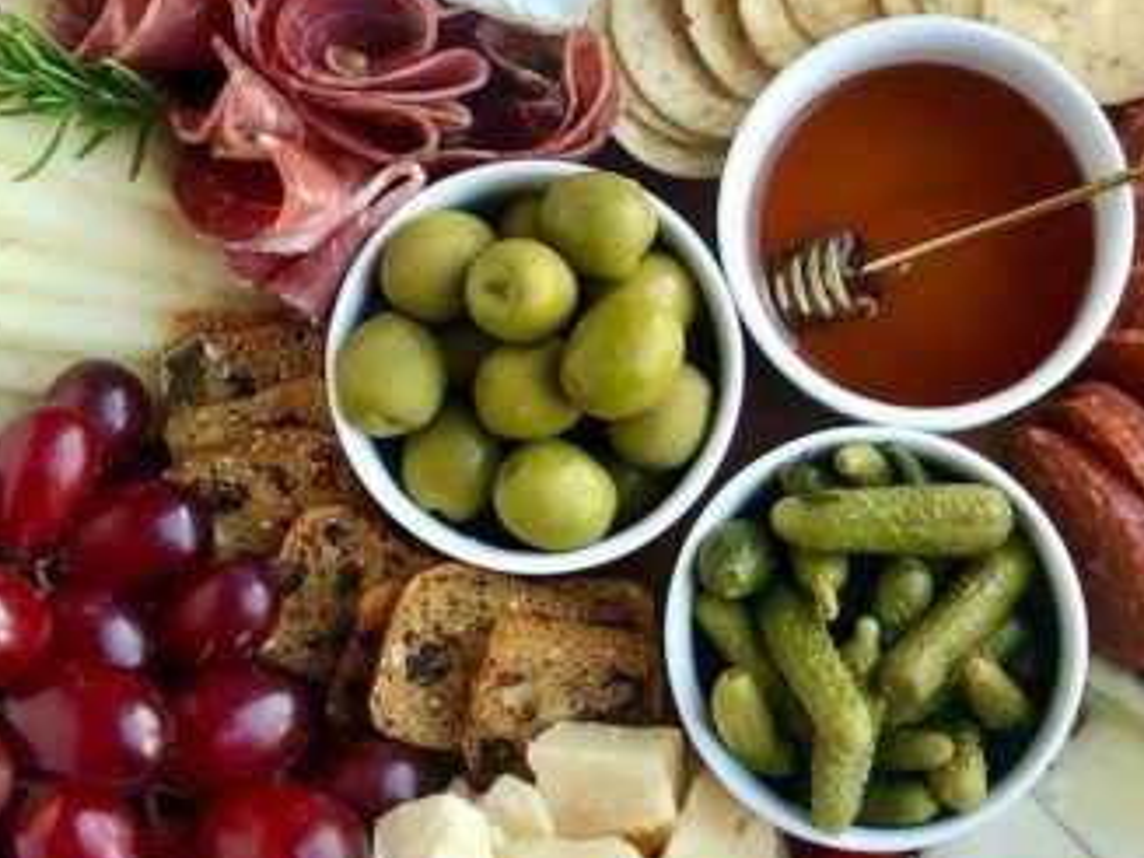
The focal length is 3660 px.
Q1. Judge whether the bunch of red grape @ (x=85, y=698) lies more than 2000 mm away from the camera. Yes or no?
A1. No.

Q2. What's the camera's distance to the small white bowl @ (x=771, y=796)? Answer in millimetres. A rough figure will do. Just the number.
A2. 719

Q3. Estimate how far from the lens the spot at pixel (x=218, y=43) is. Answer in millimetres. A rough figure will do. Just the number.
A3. 728

